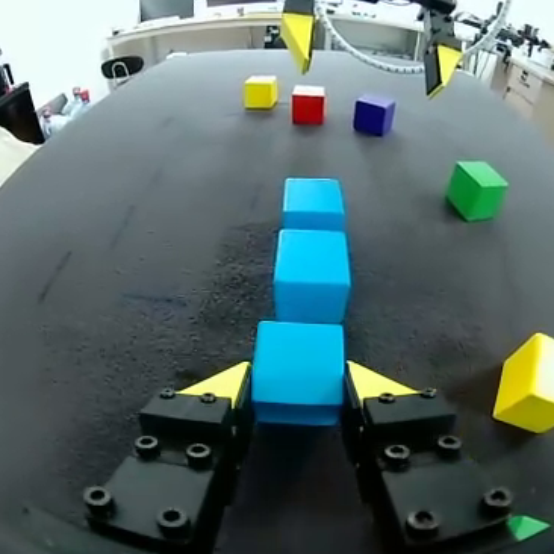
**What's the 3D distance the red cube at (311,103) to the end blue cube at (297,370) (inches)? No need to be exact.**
10 inches

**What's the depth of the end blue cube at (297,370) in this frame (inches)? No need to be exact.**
4 inches

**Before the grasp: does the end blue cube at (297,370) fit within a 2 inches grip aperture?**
yep

